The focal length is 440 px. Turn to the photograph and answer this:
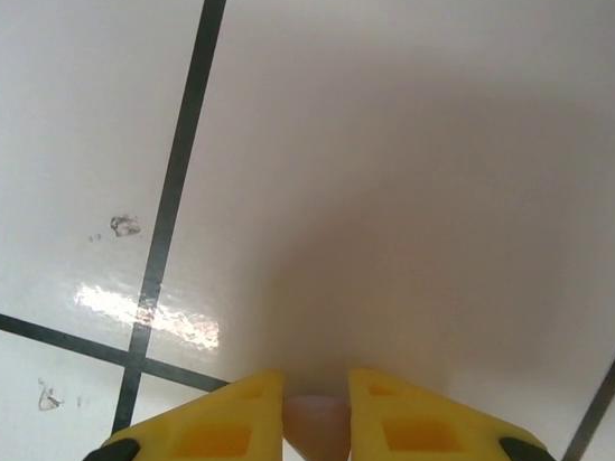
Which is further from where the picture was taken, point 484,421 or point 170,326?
point 170,326

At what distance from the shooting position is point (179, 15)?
0.264 ft

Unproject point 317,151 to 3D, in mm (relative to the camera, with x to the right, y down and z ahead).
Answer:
(2, -15, 85)

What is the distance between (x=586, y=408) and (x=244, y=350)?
0.07 meters

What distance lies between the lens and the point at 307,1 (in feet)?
0.26

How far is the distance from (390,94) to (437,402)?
0.180 feet

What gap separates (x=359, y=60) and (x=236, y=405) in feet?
0.21

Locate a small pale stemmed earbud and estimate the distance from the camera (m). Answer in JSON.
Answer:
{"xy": [318, 424], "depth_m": 0.093}

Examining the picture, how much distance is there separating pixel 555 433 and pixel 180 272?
8.9 cm

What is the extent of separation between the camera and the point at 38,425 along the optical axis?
0.342 feet

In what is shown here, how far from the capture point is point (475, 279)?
0.09 metres

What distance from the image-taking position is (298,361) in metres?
0.10

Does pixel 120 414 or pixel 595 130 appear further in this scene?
pixel 120 414

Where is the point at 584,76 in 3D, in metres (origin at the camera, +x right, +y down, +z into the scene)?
(0.050, -0.028, 0.079)

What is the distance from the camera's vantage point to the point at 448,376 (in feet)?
0.31

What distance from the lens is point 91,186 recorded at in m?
0.09

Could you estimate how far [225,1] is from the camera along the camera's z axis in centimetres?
8.0
